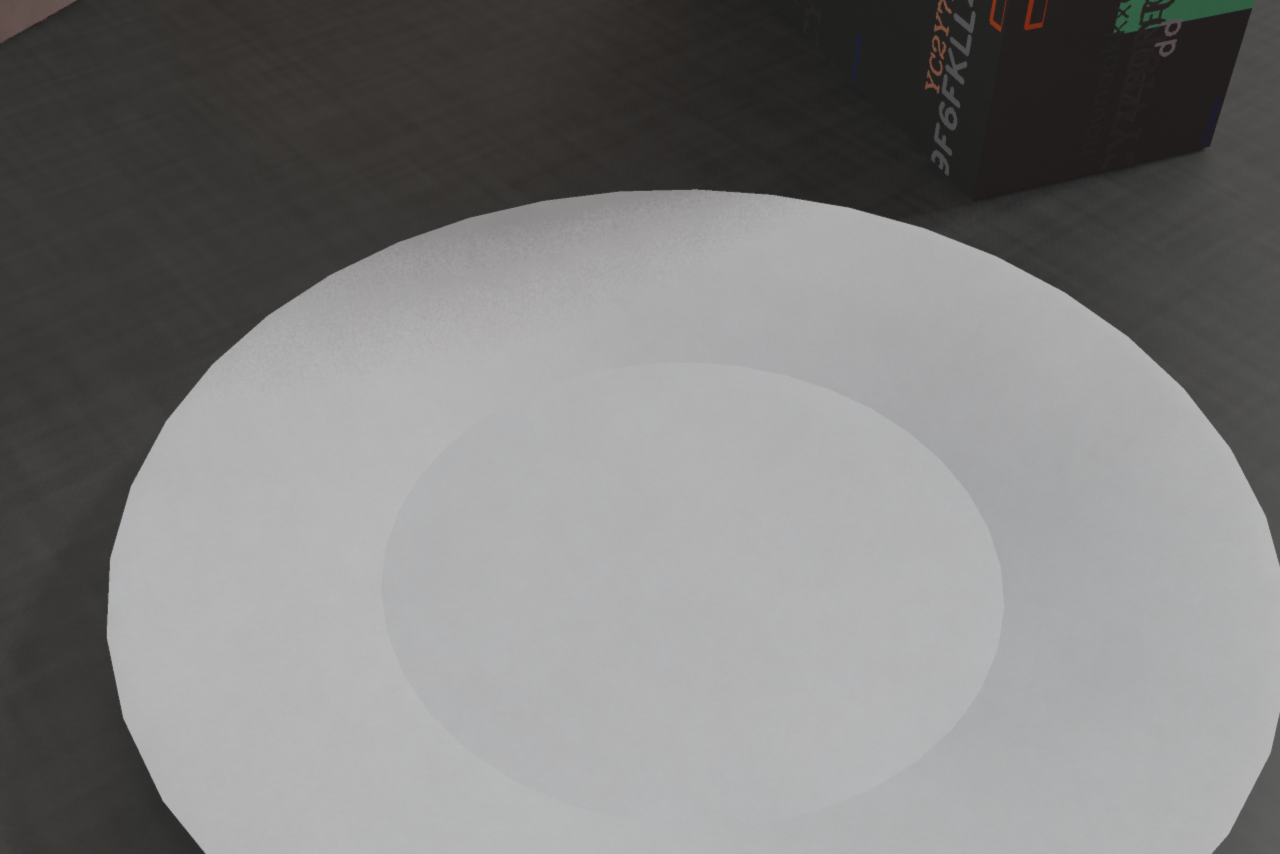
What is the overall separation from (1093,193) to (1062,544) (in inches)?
4.40

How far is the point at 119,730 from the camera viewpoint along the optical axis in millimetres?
202

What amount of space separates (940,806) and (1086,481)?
0.064 meters

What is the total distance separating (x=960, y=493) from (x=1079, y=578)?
0.026 metres

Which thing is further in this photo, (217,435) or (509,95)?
(509,95)

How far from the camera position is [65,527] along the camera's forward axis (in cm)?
23.0

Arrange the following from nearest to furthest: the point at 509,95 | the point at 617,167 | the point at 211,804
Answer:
1. the point at 211,804
2. the point at 617,167
3. the point at 509,95

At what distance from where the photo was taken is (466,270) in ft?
0.846

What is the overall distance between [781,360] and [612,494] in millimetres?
43

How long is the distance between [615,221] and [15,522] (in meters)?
0.114

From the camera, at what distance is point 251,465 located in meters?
0.222

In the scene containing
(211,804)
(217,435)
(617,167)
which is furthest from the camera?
(617,167)

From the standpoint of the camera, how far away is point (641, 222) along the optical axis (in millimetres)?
268

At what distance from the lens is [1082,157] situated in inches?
11.91

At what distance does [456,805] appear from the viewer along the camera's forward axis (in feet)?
0.600

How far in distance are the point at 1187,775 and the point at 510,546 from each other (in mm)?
99

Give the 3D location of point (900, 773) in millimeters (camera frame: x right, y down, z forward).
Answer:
(34, 45, 192)

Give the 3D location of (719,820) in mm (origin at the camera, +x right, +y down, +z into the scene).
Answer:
(10, 50, 187)

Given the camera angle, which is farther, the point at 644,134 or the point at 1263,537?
the point at 644,134

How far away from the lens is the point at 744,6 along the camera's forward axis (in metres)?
0.364

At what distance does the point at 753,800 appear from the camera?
189 mm

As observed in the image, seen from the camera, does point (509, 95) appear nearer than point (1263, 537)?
No

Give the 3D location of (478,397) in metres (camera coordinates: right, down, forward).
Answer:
(-0.027, -0.005, 0.245)
